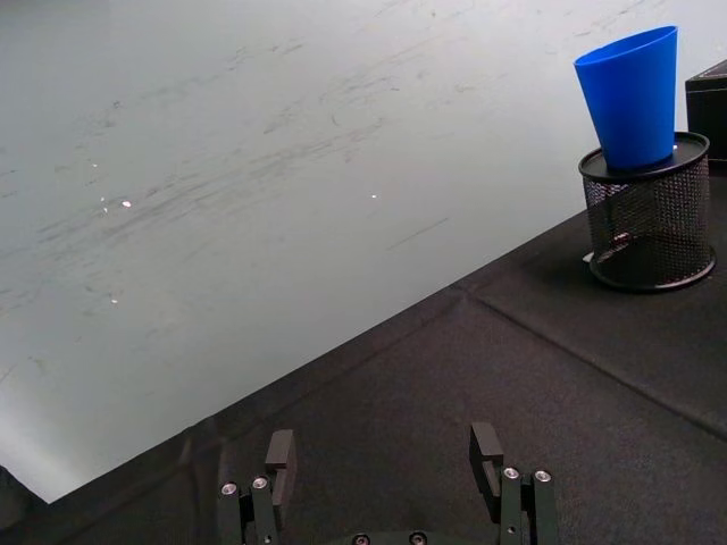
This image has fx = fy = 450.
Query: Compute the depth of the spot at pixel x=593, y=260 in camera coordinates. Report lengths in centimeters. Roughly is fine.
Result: 39
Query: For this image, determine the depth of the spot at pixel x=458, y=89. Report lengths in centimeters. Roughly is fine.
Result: 69
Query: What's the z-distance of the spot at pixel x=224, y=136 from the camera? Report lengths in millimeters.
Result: 609
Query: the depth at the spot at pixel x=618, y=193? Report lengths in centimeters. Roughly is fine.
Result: 33
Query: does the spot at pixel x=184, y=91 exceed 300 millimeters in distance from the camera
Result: Yes
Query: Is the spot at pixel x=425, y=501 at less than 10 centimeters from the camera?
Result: No
